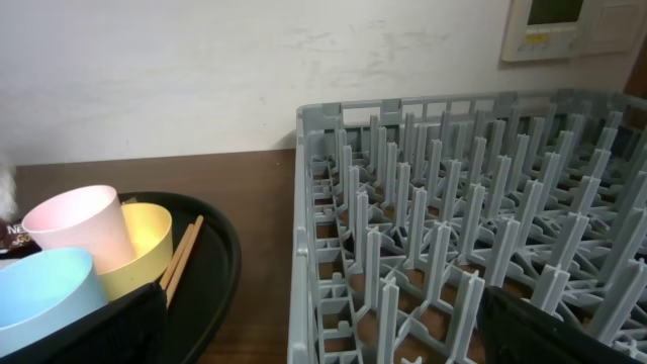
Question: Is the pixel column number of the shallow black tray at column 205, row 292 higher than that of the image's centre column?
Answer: no

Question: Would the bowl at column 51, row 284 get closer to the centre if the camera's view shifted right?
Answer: no

